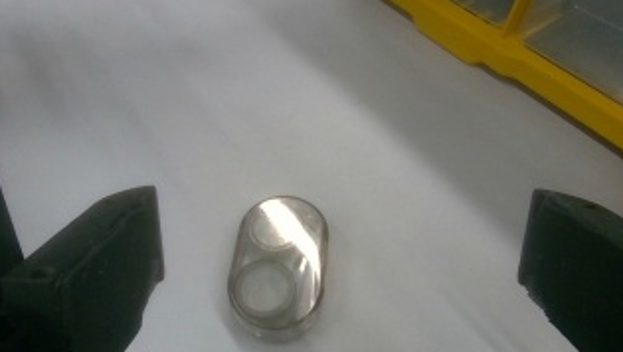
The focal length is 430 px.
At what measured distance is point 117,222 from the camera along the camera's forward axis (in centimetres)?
7.5

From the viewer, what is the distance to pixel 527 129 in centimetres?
26.0

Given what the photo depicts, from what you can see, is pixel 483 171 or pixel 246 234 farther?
pixel 483 171

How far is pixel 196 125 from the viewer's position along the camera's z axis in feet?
0.836

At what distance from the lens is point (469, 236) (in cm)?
21.6

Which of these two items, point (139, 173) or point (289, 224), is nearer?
point (289, 224)

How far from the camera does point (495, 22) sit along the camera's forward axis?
0.278 m

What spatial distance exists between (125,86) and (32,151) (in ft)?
0.222

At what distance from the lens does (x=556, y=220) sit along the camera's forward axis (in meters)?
0.082

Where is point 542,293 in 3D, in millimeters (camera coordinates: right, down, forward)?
(46, 23, 86)

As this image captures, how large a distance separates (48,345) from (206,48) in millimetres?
266

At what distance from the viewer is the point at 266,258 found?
0.610ft

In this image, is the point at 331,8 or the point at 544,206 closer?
the point at 544,206

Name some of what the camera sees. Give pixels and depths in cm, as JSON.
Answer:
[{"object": "case", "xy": [277, 267], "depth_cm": 18.3}]

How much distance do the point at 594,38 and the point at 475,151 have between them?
8.7 centimetres

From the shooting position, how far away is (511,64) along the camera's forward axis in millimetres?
269

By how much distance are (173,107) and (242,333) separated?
14.6 centimetres

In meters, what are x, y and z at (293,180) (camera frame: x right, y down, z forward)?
(-0.010, 0.003, 0.233)
